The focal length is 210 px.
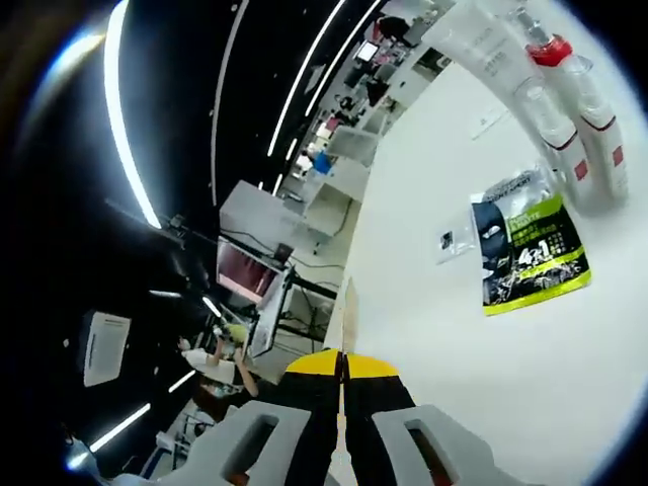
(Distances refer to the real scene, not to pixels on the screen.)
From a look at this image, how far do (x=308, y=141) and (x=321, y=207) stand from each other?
8.551 feet

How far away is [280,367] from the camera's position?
4.906 ft

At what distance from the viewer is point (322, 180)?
2.958m

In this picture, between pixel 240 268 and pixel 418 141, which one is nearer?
pixel 418 141

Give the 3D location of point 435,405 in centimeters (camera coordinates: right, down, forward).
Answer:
(9.9, 15.5, 16.2)

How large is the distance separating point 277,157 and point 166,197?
3241 millimetres

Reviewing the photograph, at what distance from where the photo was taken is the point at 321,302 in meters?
1.982

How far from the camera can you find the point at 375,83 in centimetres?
178.2

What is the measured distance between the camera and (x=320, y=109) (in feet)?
16.121

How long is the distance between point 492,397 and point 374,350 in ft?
0.688

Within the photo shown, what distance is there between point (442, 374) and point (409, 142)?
602 mm

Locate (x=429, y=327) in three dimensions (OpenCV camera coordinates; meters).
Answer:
(0.110, 0.088, 0.231)

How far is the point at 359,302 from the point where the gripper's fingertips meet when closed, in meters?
0.302

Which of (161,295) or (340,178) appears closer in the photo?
(161,295)

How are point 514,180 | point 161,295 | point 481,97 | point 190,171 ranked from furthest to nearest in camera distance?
1. point 190,171
2. point 161,295
3. point 481,97
4. point 514,180

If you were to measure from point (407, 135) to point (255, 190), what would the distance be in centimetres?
447.8

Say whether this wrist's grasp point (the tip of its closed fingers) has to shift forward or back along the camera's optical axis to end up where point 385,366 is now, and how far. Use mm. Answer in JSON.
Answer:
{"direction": "back", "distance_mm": 35}

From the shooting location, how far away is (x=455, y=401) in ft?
0.477

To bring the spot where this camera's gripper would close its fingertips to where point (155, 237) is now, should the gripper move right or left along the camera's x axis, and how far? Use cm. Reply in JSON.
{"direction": "left", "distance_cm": 51.3}

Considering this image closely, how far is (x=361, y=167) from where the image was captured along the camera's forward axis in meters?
2.395

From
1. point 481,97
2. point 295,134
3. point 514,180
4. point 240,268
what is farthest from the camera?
point 295,134

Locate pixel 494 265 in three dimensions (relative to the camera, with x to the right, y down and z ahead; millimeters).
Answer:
(158, 12, 175)

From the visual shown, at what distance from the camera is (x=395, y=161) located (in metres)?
0.599

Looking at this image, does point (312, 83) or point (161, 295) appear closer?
point (161, 295)

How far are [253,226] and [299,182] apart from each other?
5.547 feet

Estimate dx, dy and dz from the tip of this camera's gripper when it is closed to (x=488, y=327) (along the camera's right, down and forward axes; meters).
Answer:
(0.130, 0.014, 0.030)

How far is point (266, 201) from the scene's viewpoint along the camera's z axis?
4.401 metres
